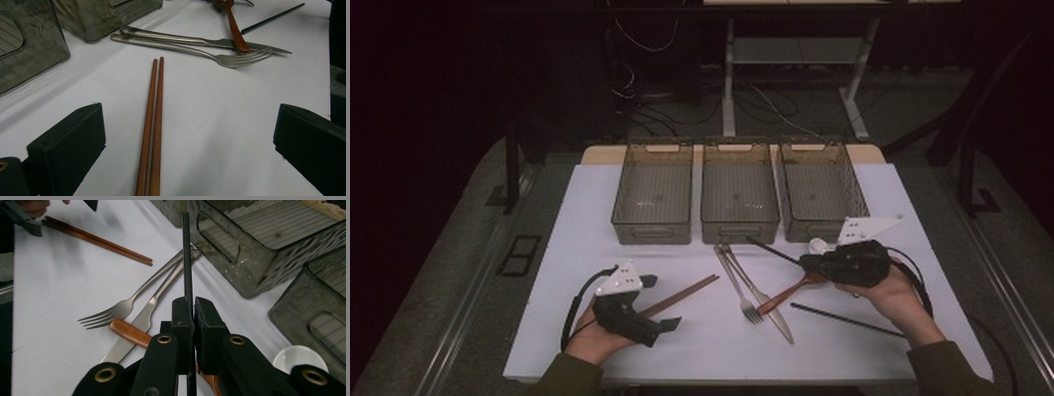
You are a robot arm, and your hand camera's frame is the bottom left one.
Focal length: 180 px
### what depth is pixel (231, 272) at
21.7 centimeters

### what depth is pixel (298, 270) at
21.9 centimeters

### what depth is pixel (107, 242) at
28.9 centimeters

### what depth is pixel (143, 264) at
26.2 centimeters

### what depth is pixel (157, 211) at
34.7 centimeters

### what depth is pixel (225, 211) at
29.7 centimeters

